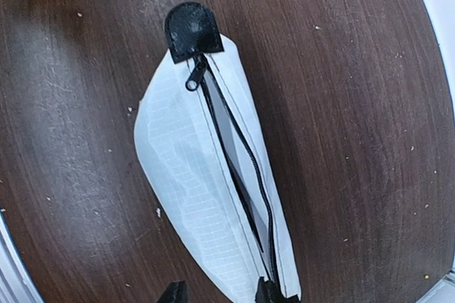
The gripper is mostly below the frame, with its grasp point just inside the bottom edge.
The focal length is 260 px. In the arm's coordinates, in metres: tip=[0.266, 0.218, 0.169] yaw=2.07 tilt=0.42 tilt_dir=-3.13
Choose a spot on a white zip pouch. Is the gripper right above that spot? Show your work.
White zip pouch: at (200, 143)
Where the gripper would land: (198, 232)
Error right in the image: about 0.002 m
Error up in the image: about 0.059 m
Image right, in the arm's axes = (cos(yaw), sin(yaw)) = (cos(2.07), sin(2.07)) = (-0.479, 0.878)
Image up, in the arm's axes = (-sin(yaw), cos(yaw)) = (-0.878, -0.479)
Move = error right * image right + error up * image up = 0.002 * (-0.479, 0.878) + 0.059 * (-0.878, -0.479) = (-0.053, -0.027) m
Goal = tip + move = (0.266, 0.218) + (-0.053, -0.027) = (0.213, 0.191) m
Length of the move = sqrt((-0.053)^2 + (-0.027)^2) = 0.059 m
Lined up (within 0.02 m)? 0.059 >= 0.02, so no
